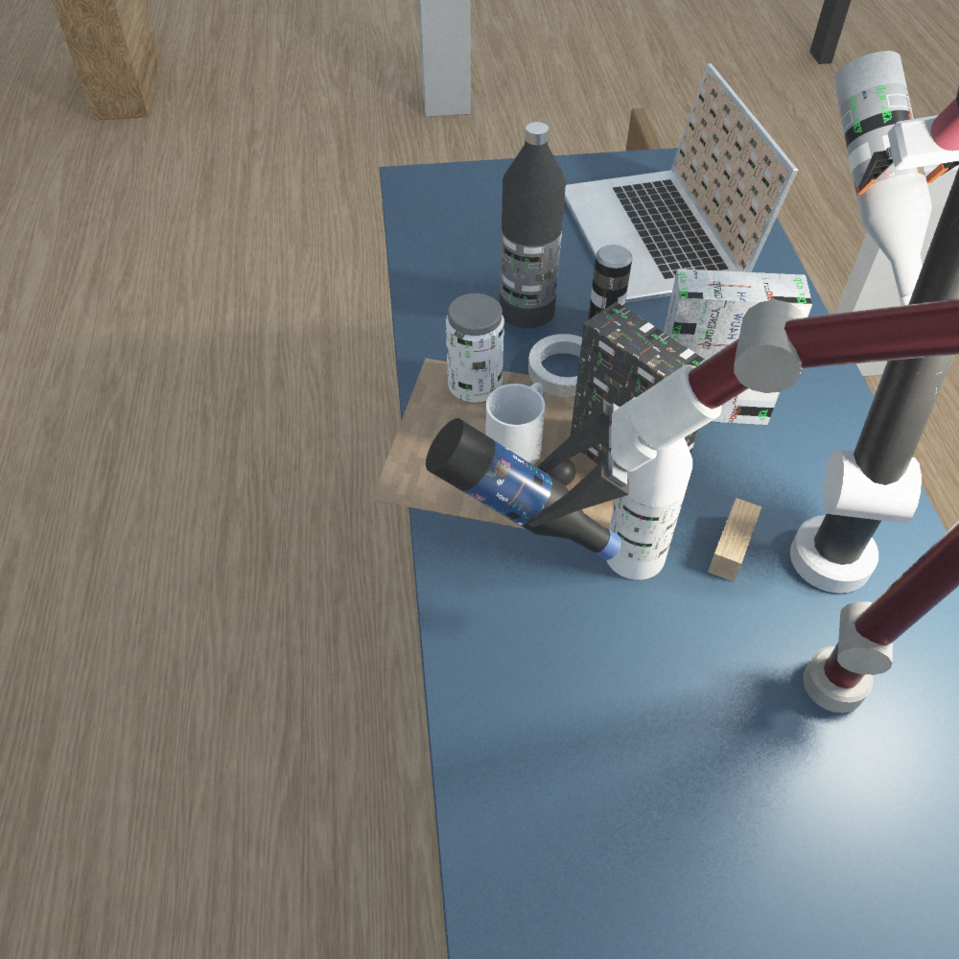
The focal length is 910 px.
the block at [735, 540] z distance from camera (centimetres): 111
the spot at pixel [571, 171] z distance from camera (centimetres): 168
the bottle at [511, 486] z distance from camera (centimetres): 89
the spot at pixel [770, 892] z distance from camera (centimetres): 90
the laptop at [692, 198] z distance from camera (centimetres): 160
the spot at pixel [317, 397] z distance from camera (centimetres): 247
